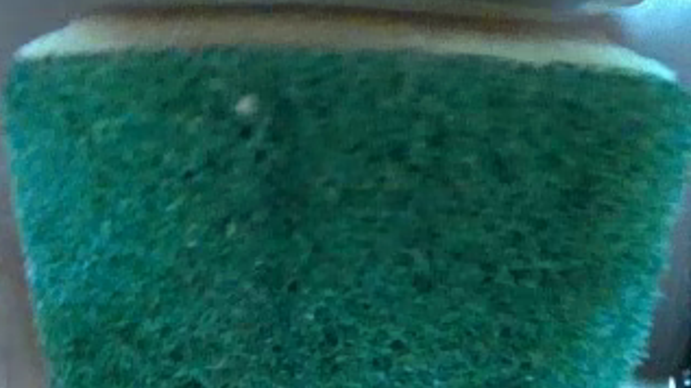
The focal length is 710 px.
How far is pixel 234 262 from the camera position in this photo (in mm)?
60

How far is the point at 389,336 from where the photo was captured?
63mm

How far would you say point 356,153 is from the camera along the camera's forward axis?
0.186 feet

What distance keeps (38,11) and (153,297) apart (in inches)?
1.57

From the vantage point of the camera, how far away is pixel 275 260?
0.197ft

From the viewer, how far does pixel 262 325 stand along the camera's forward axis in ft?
0.205

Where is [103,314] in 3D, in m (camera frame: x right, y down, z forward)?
(-0.021, 0.011, 0.061)

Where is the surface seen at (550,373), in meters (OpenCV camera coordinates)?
(0.019, 0.017, 0.065)

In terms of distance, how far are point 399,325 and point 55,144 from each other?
0.033 meters

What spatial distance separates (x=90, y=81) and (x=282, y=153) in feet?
0.051

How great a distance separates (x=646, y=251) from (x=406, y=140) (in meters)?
0.023

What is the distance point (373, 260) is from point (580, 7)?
4.2 cm

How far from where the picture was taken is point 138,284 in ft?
0.197

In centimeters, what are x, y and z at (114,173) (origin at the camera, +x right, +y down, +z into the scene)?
(-1.8, -0.2, 5.6)

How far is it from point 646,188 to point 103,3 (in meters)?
0.060

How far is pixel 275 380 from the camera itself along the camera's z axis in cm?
6.4

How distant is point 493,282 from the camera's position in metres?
0.061

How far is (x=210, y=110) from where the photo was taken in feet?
0.181
